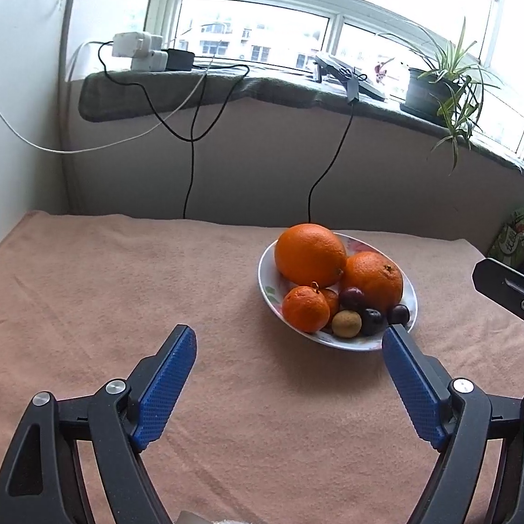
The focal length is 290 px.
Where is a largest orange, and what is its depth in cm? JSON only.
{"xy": [309, 254], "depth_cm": 26.7}
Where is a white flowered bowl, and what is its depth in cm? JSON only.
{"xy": [272, 285], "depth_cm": 28.7}
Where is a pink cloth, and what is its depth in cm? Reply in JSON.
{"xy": [290, 434], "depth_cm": 18.7}
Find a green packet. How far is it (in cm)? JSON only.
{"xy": [518, 233], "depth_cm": 68.8}
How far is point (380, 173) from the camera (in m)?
0.551
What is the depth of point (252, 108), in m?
0.429
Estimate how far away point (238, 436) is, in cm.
17.8
